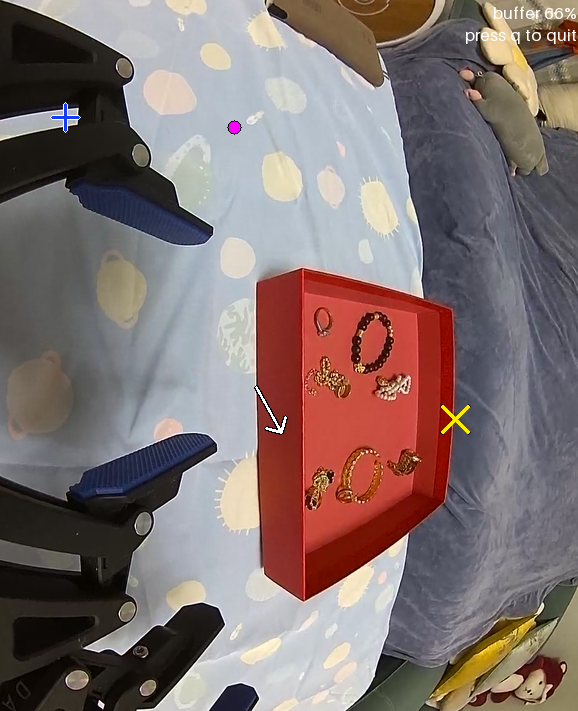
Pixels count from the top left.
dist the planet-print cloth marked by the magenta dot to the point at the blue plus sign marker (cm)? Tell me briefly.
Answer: Close to 13.1 cm.
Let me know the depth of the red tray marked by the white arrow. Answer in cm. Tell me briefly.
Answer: It's about 21.1 cm away.
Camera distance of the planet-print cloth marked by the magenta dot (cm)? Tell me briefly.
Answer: Depth: 21.0 cm.
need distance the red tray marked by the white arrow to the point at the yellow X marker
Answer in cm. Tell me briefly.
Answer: roughly 66.0 cm
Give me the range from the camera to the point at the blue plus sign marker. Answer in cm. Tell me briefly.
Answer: 12.8 cm.
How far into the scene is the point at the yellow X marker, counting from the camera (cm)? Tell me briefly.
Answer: It's roughly 71.9 cm from the lens.
